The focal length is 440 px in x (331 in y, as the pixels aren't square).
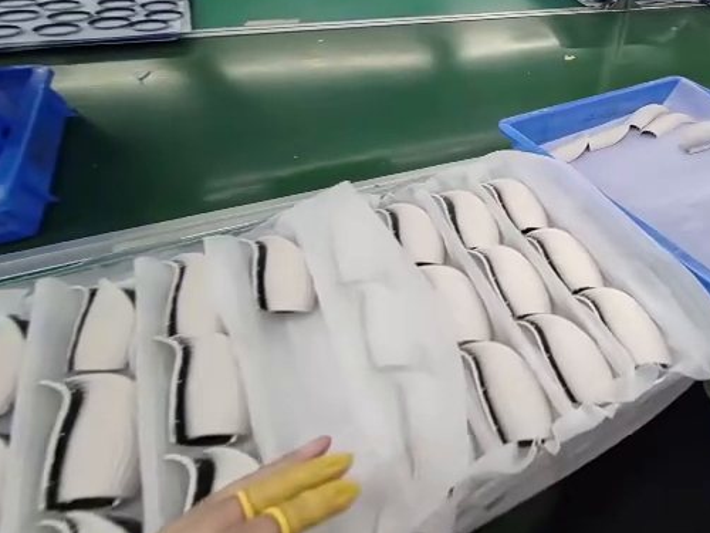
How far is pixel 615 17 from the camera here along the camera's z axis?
2.981 ft

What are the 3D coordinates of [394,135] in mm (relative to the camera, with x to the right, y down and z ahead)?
(72, -599, 1736)

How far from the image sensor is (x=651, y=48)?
1071mm

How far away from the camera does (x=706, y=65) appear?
4.118 feet

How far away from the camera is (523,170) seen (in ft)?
1.629

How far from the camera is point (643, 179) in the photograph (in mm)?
524

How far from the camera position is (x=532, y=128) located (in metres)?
0.553

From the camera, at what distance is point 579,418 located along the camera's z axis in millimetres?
323

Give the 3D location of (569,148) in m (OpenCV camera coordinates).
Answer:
(0.249, -0.199, 0.569)

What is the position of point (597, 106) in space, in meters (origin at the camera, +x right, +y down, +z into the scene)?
(0.299, -0.296, 0.570)

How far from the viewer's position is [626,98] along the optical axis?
0.570 m

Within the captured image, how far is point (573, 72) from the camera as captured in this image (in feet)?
3.965
